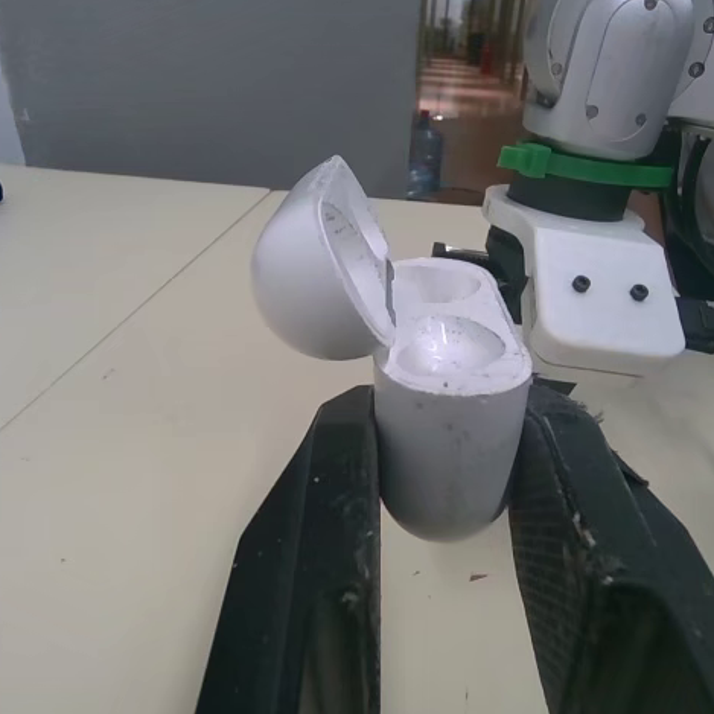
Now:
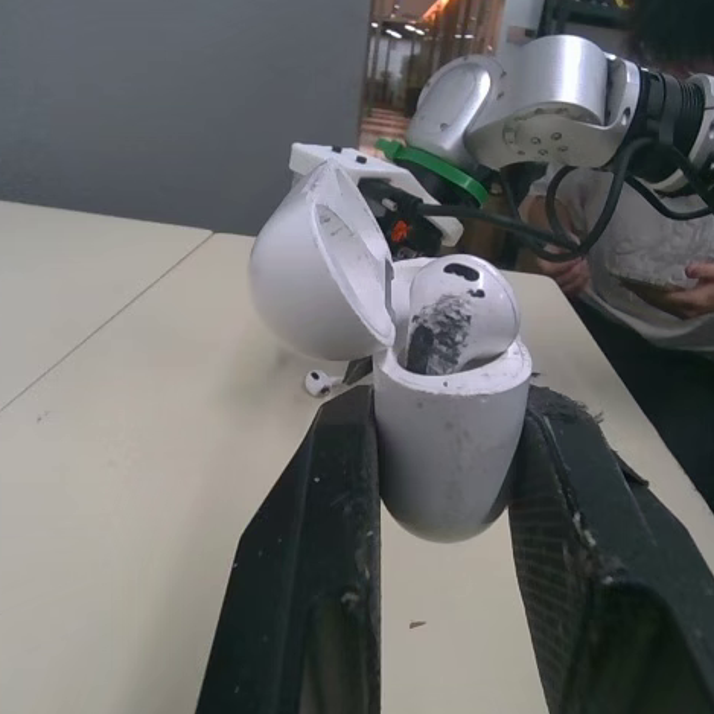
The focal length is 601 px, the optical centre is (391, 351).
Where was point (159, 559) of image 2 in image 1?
[215, 512]
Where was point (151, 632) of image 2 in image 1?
[207, 583]
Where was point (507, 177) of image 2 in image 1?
moved
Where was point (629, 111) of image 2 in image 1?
moved
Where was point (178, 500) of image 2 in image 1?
[235, 454]
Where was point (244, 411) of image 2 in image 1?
[300, 366]
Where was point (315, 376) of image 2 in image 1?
hidden
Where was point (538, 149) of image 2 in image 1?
moved
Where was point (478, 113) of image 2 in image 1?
moved
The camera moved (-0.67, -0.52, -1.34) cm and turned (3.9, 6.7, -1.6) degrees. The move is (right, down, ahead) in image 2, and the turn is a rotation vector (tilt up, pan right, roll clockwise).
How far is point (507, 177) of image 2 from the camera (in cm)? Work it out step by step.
Same point in image 1: it moved, so can't triangulate
Depth by eye ≈ 35.9 cm
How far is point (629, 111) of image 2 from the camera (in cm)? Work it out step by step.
Same point in image 1: it moved, so can't triangulate
Depth by eye ≈ 31.5 cm
